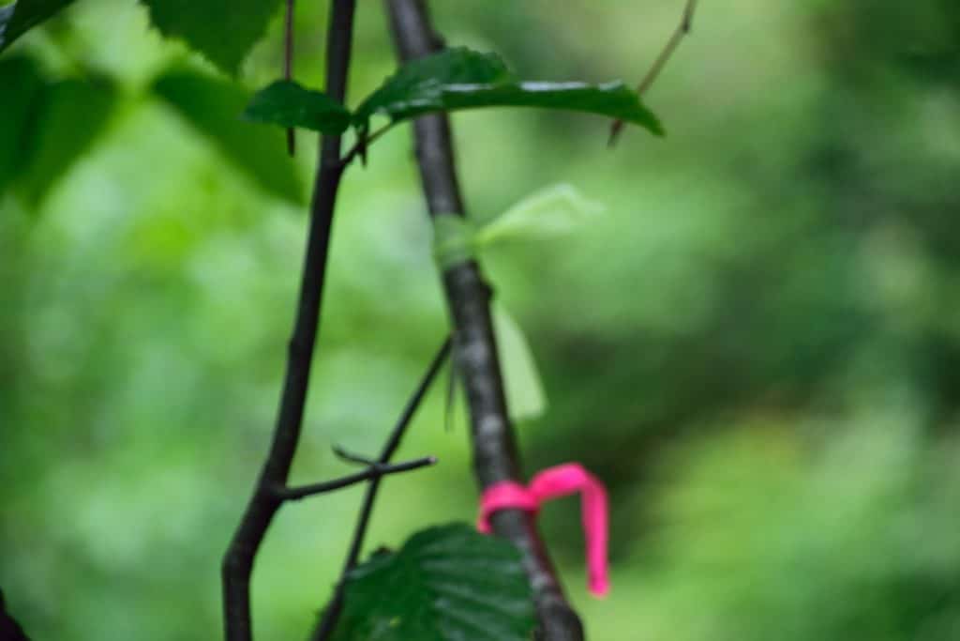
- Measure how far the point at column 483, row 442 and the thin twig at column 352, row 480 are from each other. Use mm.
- 164 mm
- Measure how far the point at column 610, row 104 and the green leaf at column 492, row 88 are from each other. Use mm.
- 36 mm
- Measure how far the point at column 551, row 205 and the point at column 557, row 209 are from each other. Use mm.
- 3 mm
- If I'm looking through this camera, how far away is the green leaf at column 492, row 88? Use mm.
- 441 mm
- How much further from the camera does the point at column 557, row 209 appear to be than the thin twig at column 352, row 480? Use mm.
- 198 mm
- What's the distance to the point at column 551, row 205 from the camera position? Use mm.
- 654 mm
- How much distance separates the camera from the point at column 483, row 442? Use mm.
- 618 mm
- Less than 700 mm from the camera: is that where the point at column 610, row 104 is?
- yes
